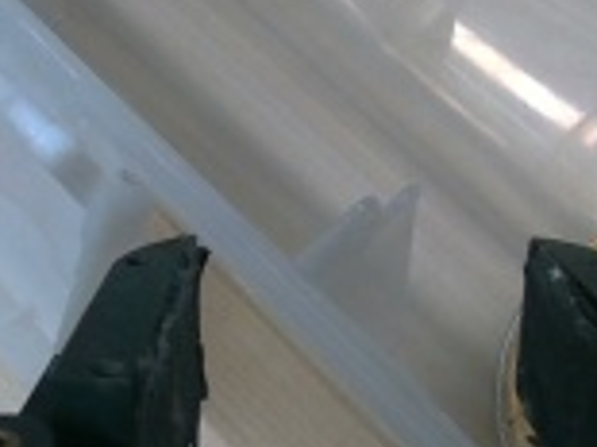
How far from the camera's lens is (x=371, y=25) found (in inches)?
8.35

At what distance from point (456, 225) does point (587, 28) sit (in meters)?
0.06

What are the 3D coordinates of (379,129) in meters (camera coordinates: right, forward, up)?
(0.019, 0.203, 0.023)

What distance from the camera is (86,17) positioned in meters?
0.22

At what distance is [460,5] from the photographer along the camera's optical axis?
0.695ft

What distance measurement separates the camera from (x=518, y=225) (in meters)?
0.19

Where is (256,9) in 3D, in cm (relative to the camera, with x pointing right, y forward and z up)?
(-1.1, 21.6, 5.5)

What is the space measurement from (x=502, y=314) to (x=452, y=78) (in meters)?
0.06

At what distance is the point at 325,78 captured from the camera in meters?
0.21

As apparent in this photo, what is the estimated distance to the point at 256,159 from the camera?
0.20m

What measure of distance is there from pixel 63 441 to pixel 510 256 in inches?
5.42

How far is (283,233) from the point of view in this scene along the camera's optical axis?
0.20 metres

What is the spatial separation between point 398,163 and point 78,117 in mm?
117

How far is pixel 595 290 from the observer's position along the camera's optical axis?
0.288 ft

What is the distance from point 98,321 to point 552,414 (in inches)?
1.94

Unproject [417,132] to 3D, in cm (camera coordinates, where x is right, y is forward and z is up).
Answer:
(2.9, 20.2, 2.2)

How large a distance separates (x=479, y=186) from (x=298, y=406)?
6.6cm

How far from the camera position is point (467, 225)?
193 mm
